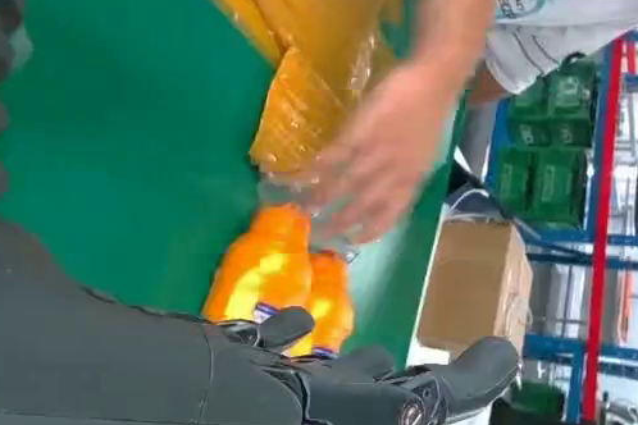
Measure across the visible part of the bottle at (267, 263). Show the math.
Real size ~ 7.5 cm
Edges: (222, 263), (310, 263)
Size in the image = 310 - 222 = 88 px
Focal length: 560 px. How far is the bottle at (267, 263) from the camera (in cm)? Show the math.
Depth = focal length * real size / size in the image = 560 * 7.5 / 88 = 47.7 cm
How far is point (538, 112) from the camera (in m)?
2.840
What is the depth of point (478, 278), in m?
0.873
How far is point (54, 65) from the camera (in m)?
0.334
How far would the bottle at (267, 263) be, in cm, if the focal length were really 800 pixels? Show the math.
Depth = focal length * real size / size in the image = 800 * 7.5 / 88 = 68.2 cm
